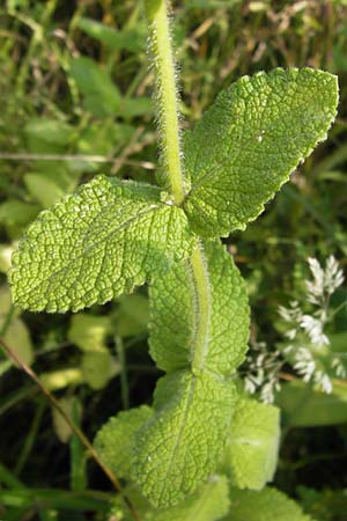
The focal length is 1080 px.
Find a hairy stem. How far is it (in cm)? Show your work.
Location: (200, 308)
Edge pixels: (199, 243), (200, 372)
Apparent span = √((200 − 199)² + (372 − 243)²) = 129 px
Physical span ≈ 2.5 cm
Depth = focal length × physical span / apparent span = 1080 × 2.5 / 129 = 20.9 cm
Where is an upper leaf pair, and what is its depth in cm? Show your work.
Location: (159, 228)
Edge pixels: (15, 302), (337, 87)
Apparent span = √((337 − 15)² + (302 − 87)²) = 387 px
Physical span ≈ 6.6 cm
Depth = focal length × physical span / apparent span = 1080 × 6.6 / 387 = 18.4 cm
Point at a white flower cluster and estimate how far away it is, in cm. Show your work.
Location: (263, 372)
Edge pixels: (261, 342), (265, 402)
Apparent span = √((265 − 261)² + (402 − 342)²) = 60 px
Physical span ≈ 1.4 cm
Depth = focal length × physical span / apparent span = 1080 × 1.4 / 60 = 25.2 cm
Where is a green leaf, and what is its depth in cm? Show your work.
Location: (96, 246)
Edge pixels: (13, 285), (179, 208)
Apparent span = √((179 − 13)² + (285 − 208)²) = 183 px
Physical span ≈ 3.1 cm
Depth = focal length × physical span / apparent span = 1080 × 3.1 / 183 = 18.3 cm
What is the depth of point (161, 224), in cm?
18.7
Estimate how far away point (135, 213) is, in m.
0.188
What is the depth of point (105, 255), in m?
0.185
